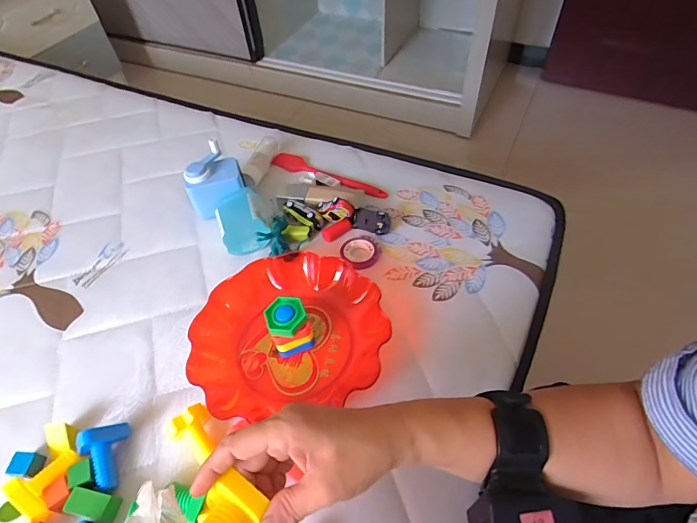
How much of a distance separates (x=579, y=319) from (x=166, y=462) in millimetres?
1805

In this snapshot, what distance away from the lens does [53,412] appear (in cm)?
44.0

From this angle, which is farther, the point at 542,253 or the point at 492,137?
the point at 492,137

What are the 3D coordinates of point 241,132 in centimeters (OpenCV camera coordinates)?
(-19.1, -23.2, 74.2)

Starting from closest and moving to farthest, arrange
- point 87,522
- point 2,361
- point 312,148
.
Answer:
point 87,522 → point 2,361 → point 312,148

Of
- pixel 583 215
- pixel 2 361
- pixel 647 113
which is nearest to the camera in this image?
pixel 2 361

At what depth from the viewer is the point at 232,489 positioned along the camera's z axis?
260 mm

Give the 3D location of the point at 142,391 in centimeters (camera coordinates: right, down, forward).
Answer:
(-22.1, 14.0, 44.5)

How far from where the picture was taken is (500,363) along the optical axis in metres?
0.443

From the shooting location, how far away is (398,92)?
4.503ft

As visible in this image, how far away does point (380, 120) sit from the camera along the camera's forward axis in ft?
4.728

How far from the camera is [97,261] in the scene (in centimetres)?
56.3

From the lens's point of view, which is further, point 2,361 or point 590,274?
point 590,274

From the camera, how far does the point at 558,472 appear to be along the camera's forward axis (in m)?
0.286

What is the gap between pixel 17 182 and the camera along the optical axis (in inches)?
26.24

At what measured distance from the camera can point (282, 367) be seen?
1.486 feet

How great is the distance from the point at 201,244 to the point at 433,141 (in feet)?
3.453

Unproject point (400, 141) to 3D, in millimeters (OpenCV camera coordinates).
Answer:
(186, -429, 1478)

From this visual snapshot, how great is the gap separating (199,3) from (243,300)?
1.300 meters

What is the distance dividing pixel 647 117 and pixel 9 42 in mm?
1924

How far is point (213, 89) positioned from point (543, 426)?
175.3 centimetres

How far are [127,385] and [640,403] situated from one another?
1.570 ft

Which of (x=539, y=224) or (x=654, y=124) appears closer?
(x=539, y=224)
